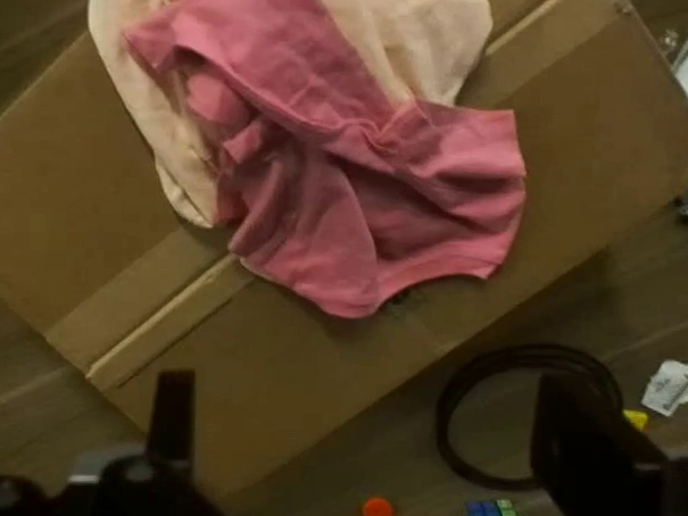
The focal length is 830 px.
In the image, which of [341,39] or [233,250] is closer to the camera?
[341,39]

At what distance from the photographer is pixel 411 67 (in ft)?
1.752

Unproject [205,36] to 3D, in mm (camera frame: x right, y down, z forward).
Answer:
(-76, -121, 456)

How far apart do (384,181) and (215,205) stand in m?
0.113

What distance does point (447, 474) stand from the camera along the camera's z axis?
107.3 cm

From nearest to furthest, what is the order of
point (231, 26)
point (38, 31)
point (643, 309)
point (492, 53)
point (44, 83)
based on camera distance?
1. point (231, 26)
2. point (44, 83)
3. point (492, 53)
4. point (38, 31)
5. point (643, 309)

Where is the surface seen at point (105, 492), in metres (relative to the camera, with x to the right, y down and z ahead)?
(-0.033, 0.033, 0.112)

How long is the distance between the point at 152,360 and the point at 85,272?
0.091 m

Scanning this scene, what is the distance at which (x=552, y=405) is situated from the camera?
0.164 metres

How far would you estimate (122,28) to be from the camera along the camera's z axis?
1.690 feet

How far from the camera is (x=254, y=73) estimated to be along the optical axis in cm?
46.9

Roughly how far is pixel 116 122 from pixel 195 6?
0.122 m

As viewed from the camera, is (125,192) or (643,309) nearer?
(125,192)

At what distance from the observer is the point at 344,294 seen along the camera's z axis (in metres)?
0.591

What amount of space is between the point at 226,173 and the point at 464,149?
15.6cm

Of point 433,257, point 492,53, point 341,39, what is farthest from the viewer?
point 433,257

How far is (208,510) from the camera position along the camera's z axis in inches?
4.18

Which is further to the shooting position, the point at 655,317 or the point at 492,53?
the point at 655,317

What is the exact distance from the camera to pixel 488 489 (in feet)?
3.577

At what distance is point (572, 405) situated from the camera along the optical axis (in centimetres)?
15.6

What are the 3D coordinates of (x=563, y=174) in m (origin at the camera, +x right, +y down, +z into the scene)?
(0.150, -0.058, 0.618)

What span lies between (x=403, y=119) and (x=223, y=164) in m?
0.114

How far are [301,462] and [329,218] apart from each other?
0.554 meters
